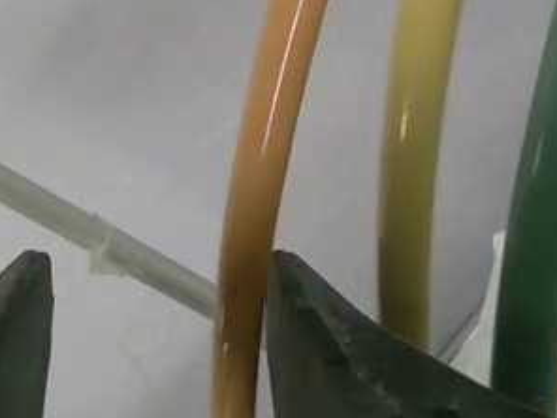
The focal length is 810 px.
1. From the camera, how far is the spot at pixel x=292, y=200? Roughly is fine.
The spot at pixel x=292, y=200 has a depth from the camera of 29 in.
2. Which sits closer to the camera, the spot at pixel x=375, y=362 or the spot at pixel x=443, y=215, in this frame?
In the comparison between the spot at pixel x=375, y=362 and the spot at pixel x=443, y=215, the closer to the camera is the spot at pixel x=375, y=362.
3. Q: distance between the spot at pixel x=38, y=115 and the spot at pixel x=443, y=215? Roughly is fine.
The segment joining the spot at pixel x=38, y=115 and the spot at pixel x=443, y=215 has a length of 15 in.
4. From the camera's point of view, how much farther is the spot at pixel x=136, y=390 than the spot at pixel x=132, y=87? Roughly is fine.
The distance from the camera to the spot at pixel x=136, y=390 minus the distance to the spot at pixel x=132, y=87 comes out to 4 in.
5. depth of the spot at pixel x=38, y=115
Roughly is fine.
Seen from the camera, the spot at pixel x=38, y=115 lies at a depth of 25 in.
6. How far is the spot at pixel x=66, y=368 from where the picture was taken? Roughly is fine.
The distance between the camera and the spot at pixel x=66, y=368 comes out to 29 in.
